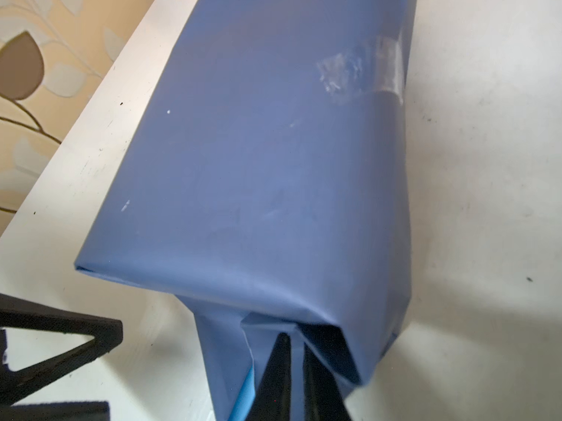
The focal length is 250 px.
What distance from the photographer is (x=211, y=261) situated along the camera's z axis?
78 mm

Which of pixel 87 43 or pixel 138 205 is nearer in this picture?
pixel 138 205

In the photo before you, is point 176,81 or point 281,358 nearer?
point 281,358

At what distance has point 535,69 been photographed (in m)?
0.12

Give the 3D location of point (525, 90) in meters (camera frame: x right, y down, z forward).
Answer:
(0.125, -0.058, 0.117)

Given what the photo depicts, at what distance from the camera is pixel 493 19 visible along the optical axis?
0.14 meters

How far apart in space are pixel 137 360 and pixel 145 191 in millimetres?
136

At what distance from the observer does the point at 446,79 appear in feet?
0.46

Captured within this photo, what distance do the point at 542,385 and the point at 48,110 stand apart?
70.9 centimetres

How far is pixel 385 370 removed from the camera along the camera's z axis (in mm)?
109

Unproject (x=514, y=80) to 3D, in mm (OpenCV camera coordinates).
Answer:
(123, -64, 121)

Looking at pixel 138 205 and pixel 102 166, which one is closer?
pixel 138 205

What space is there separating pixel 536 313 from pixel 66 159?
55.5 cm

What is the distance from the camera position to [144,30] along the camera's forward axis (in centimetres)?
48.1

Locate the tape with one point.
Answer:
(388, 70)

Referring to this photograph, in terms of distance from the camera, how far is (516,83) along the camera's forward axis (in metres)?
0.12

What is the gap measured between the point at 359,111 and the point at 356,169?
2.0 cm

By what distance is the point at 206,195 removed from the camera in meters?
0.09
